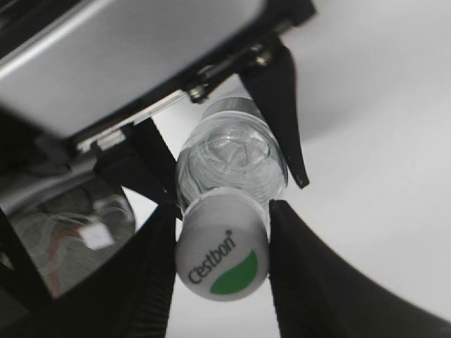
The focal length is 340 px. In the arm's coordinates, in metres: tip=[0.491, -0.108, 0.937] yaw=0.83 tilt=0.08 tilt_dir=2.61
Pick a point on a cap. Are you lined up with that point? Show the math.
Cap: at (223, 255)
Where the gripper would land: (223, 228)
Offset right in the image ≈ 0.000 m
Offset up in the image ≈ 0.001 m
Image right, in the arm's axes = (cos(yaw), sin(yaw)) = (cos(0.83), sin(0.83)) = (0.675, 0.738)
Image up, in the arm's axes = (-sin(yaw), cos(yaw)) = (-0.738, 0.675)
Move = offset right * image right + offset up * image up = 0.000 * (0.675, 0.738) + 0.001 * (-0.738, 0.675) = (-0.001, 0.001) m
New position = tip + move = (0.491, -0.108) + (-0.001, 0.001) = (0.490, -0.107) m
Distance to move = sqrt((-0.001)^2 + 0.001^2) = 0.001 m
Lined up (within 0.02 m)? 0.001 < 0.02, so yes
